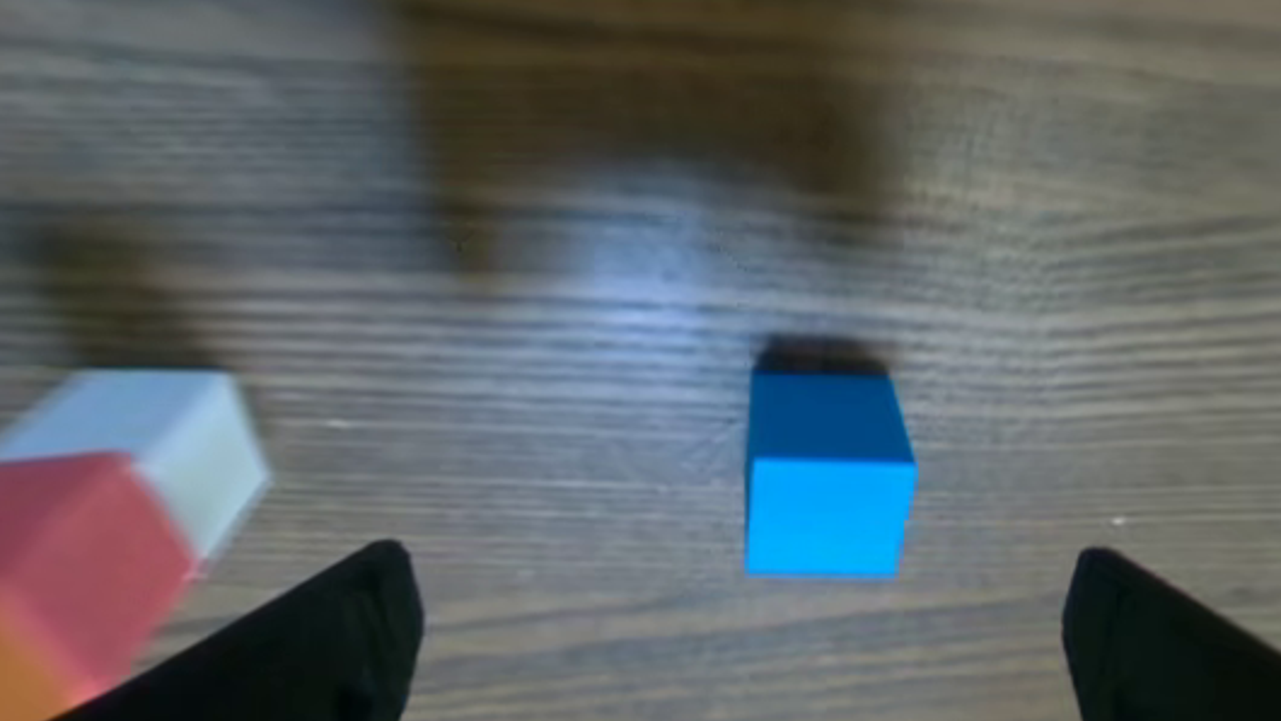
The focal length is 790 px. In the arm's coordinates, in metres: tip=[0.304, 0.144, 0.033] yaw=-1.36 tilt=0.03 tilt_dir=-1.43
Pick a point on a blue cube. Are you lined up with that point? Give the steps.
Blue cube: at (827, 470)
Spot straight below the gripper: (745, 440)
Gap right in the image ≈ 0.013 m
Gap up in the image ≈ -0.002 m
Image right, in the arm's axes = (cos(yaw), sin(yaw)) = (cos(-1.36), sin(-1.36)) = (0.209, -0.978)
Image up, in the arm's axes = (-sin(yaw), cos(yaw)) = (0.978, 0.209)
Move = gap right × image right + gap up × image up = 0.013 × (0.209, -0.978) + (-0.002) × (0.978, 0.209) = (0.001, -0.013) m
New position = tip + move = (0.304, 0.144) + (0.001, -0.013) = (0.305, 0.131) m
Length of the move = √(0.001² + (-0.013)²) = 0.013 m
Lined up (within 0.02 m)? 0.013 < 0.02, so yes
